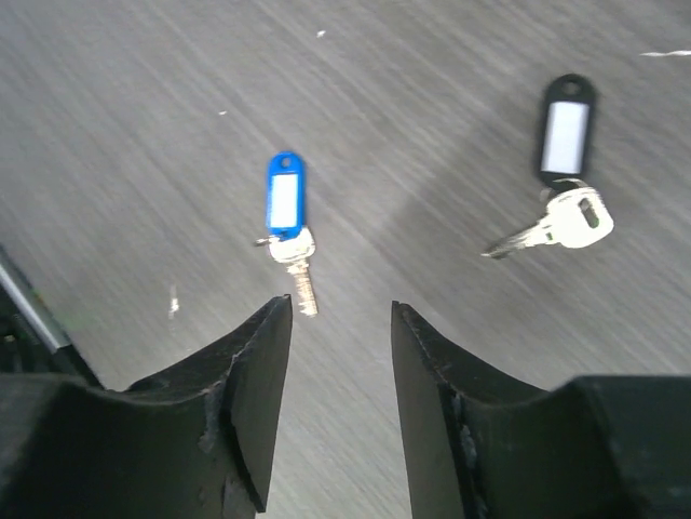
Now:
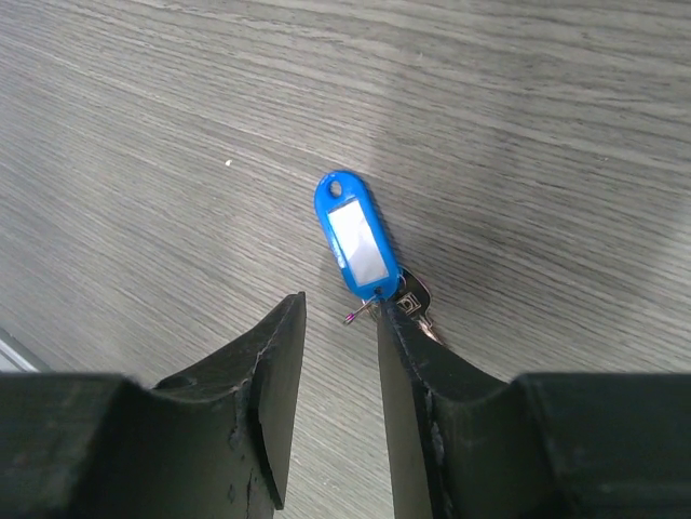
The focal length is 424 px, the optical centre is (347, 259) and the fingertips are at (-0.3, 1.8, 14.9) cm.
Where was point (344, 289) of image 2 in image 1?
[262, 225]
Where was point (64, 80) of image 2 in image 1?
out of view
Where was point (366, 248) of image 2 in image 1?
[288, 206]
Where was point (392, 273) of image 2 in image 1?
[298, 225]
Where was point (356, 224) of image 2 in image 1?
[289, 189]
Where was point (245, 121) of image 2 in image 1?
[247, 94]
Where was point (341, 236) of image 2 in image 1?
[275, 193]
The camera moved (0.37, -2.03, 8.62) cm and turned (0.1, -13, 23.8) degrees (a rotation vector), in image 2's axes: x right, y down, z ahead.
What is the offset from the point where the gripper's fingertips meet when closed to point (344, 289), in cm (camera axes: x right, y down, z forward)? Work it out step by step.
Match in image 1: (262, 225)
Lens distortion: small
With the camera's turn undone = (262, 225) rotated by (-0.1, 13, -23.8) degrees = (350, 243)
Parallax in y = 243 - 289 = -46 px
Pixels from centre = 243 - 259 = -16 px
Depth = (focal length * move down - pixels from centre * move ahead) / parallax = (424 * (-2.03) - (-16) * 8.62) / (-46) = (-860.72 - (-137.92)) / (-46) = -722.8 / (-46) = 15.7 cm
Right of the camera = (x - centre x) * depth / focal length = (344 - 347) * 15.7 / 424 = -0.1 cm
Down from the camera = (y - centre y) * depth / focal length = (289 - 259) * 15.7 / 424 = 1.1 cm
From the fingertips = (right, down, depth) - fingertips = (-0.1, 1.1, 15.7) - (-0.3, 1.8, 14.9) = (0.2, -0.7, 0.8) cm
Is that point where the fingertips would close? maybe
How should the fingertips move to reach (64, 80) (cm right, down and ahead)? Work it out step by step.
Match in image 1: out of view, so can't triangulate
Estimated depth: about 20.9 cm
Right of the camera: about -14.1 cm
Down from the camera: about -8.9 cm
From the fingertips = (right, down, depth) - fingertips = (-14.1, -8.9, 20.9) - (-0.3, 1.8, 14.9) = (-13.8, -10.7, 6.0) cm
Is that point where the fingertips would close? no
